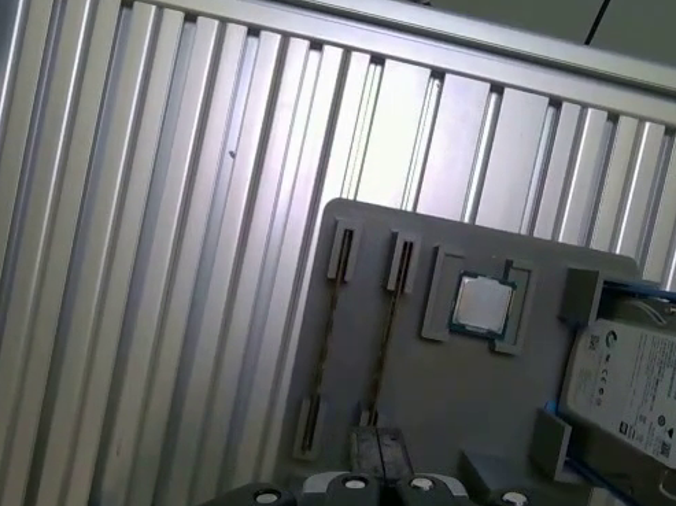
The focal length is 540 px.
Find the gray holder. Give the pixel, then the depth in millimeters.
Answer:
[473, 391], 341 millimeters

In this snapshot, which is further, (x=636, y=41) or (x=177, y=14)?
(x=636, y=41)

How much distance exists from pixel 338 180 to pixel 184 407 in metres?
0.175

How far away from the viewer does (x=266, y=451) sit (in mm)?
344

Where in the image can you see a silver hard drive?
(643, 391)

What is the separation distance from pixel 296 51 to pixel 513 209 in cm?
16.9

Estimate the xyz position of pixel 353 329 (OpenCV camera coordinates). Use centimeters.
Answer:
(0.9, 4.8, 33.7)

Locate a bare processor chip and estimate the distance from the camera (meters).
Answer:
(484, 302), 0.330 meters

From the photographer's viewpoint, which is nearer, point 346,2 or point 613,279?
point 613,279

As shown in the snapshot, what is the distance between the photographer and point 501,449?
0.343m

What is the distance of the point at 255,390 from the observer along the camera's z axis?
13.51 inches

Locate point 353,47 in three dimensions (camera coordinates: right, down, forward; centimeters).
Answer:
(0.9, -12.8, 34.3)

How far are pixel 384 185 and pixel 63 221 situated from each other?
202mm

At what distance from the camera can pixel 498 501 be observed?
0.099 metres

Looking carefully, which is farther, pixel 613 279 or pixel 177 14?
pixel 177 14

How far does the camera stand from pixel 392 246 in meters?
0.336

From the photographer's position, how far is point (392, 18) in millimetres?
343

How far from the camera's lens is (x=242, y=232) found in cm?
34.2

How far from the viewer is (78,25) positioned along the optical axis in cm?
33.6

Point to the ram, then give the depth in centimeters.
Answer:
(383, 344), 33.6 centimeters

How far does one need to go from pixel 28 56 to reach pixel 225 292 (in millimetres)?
189
